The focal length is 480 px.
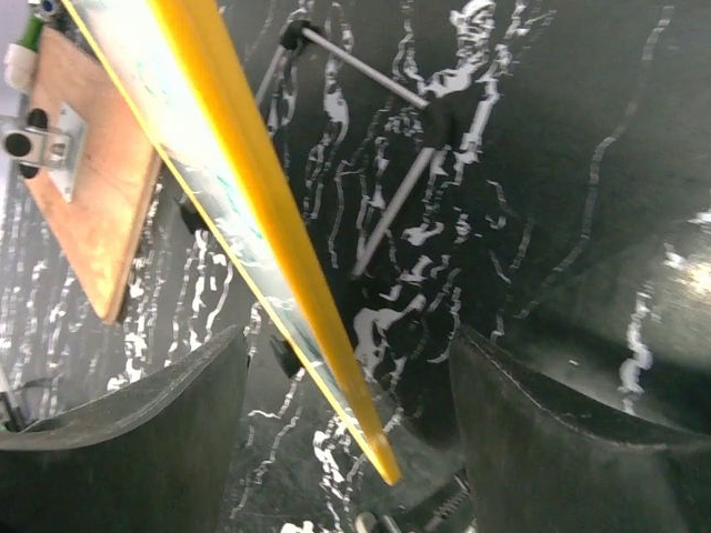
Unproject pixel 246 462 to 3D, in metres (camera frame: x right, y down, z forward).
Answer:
(-0.077, 0.138, 0.336)

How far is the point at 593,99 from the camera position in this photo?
0.637 ft

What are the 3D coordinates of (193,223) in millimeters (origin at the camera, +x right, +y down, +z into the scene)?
(-135, -36, 400)

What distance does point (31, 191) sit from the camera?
2.269 feet

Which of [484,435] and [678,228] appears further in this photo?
[678,228]

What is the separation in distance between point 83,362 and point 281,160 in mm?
394

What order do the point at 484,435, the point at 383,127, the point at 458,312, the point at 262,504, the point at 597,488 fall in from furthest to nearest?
the point at 262,504 → the point at 383,127 → the point at 458,312 → the point at 484,435 → the point at 597,488

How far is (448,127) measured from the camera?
0.240 metres

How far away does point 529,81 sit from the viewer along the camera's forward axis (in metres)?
0.213

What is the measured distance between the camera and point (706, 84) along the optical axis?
169mm

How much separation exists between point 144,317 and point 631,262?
1.350 feet

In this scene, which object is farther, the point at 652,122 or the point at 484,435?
the point at 652,122

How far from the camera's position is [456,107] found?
0.237m

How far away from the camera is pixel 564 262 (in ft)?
0.651

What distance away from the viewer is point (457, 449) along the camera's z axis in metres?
0.227

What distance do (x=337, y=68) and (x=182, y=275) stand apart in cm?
21.9

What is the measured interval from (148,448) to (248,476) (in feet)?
0.945
